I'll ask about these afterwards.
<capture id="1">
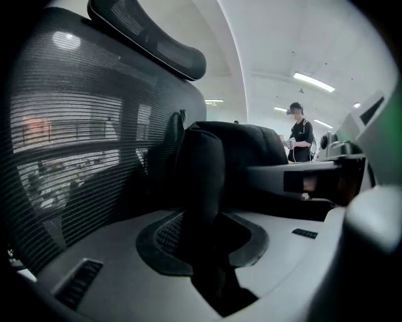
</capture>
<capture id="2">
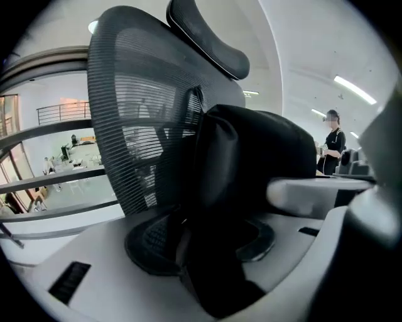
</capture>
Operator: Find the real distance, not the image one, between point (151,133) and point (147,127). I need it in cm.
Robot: 1.1 cm
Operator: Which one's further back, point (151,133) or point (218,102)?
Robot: Point (218,102)
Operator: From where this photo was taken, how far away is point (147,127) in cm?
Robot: 12.6 cm
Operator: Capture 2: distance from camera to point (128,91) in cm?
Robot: 9.4 cm
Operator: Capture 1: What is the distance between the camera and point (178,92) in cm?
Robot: 22.3 cm
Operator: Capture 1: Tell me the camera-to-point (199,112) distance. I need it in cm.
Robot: 31.7 cm
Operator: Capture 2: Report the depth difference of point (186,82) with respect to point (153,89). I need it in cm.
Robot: 4.0 cm
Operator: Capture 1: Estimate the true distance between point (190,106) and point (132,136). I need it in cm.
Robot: 21.1 cm
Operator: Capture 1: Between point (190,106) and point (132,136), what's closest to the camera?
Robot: Point (132,136)
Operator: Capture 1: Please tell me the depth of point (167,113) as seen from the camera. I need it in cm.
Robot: 20.0 cm
